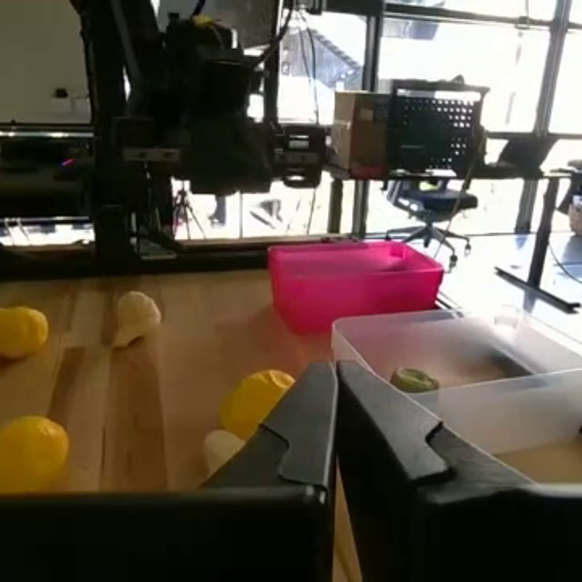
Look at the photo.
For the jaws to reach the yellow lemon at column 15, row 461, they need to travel 169 mm to the left, 140 mm down and 150 mm forward.
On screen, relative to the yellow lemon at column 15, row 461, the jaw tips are higher.
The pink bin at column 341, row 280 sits 446 mm from the gripper's fingertips.
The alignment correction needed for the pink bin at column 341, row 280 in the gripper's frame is 40 mm to the right and 126 mm down.
